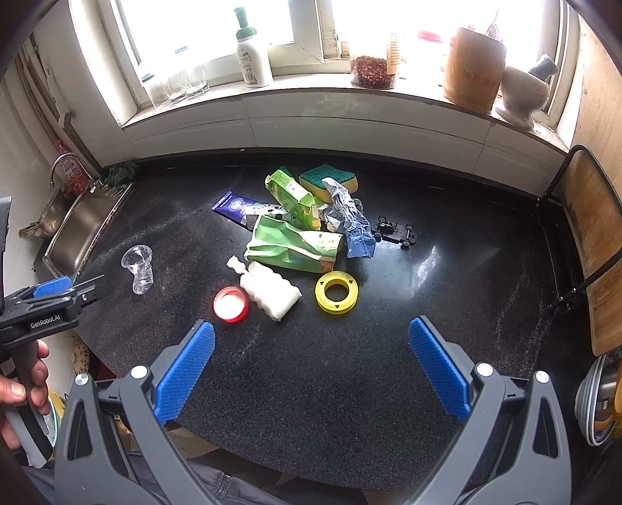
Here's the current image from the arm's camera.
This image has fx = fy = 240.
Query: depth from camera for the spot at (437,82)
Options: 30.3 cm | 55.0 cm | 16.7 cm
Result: 30.3 cm
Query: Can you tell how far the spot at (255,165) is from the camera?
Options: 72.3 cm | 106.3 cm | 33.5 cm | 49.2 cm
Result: 49.2 cm
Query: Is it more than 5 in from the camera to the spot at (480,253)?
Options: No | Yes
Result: Yes
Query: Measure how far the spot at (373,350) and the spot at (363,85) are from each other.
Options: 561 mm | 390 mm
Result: 390 mm
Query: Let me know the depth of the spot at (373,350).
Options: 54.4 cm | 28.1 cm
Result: 28.1 cm
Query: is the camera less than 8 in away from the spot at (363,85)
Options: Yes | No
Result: No
